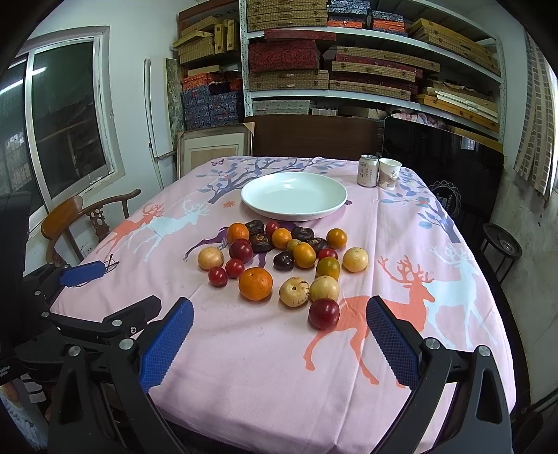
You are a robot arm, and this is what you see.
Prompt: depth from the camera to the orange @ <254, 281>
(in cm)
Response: 29.2

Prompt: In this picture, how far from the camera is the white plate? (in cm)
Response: 55.4

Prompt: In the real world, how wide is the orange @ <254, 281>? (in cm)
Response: 4.8

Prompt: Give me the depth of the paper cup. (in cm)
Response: 54.1

